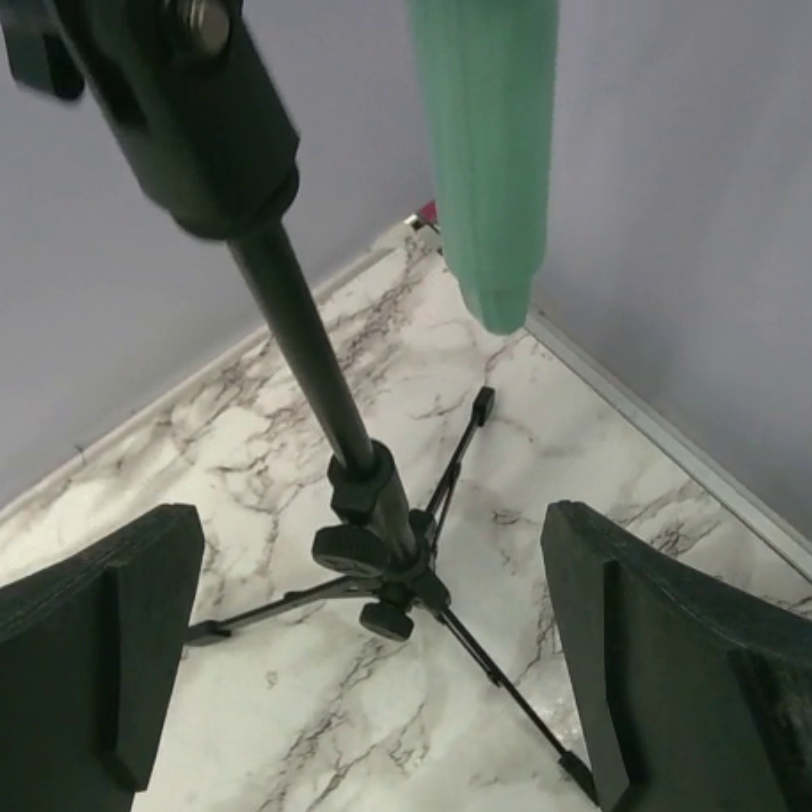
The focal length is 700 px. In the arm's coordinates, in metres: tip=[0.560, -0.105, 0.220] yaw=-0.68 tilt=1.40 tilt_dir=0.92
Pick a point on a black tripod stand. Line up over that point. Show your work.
Black tripod stand: at (194, 114)
Going straight down, the gripper lands at: (452, 687)
Gap right in the image: about -0.005 m
Gap up in the image: about 0.018 m
Image right, in the arm's axes = (cos(yaw), sin(yaw)) = (cos(-0.68), sin(-0.68)) = (0.778, -0.629)
Image up, in the arm's axes = (-sin(yaw), cos(yaw)) = (0.629, 0.778)
Move = gap right * image right + gap up * image up = -0.005 * (0.778, -0.629) + 0.018 * (0.629, 0.778) = (0.007, 0.017) m
Target = tip + move = (0.560, -0.105) + (0.007, 0.017) = (0.567, -0.088) m
Distance to move = sqrt(0.007^2 + 0.017^2) = 0.018 m
Already lined up (within 0.02 m)? 0.018 < 0.02, so yes
